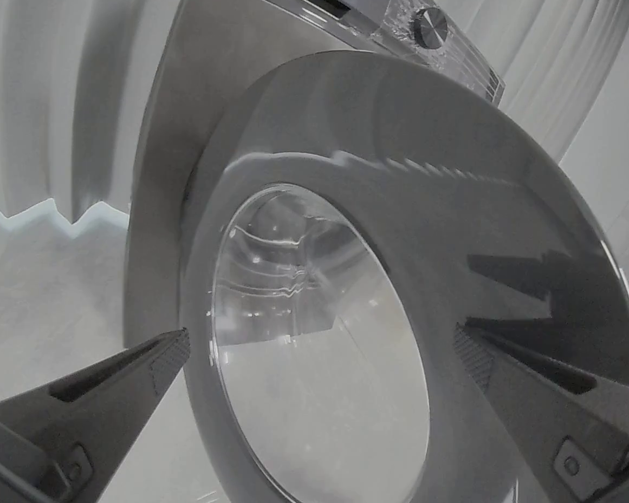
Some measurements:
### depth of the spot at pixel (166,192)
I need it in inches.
13.1

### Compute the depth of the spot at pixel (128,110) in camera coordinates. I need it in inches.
22.8

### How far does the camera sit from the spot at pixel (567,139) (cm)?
135.1

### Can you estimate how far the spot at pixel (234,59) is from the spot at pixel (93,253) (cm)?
72.7

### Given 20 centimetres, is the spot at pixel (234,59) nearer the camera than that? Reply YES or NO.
NO

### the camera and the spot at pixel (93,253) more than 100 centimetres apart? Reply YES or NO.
NO

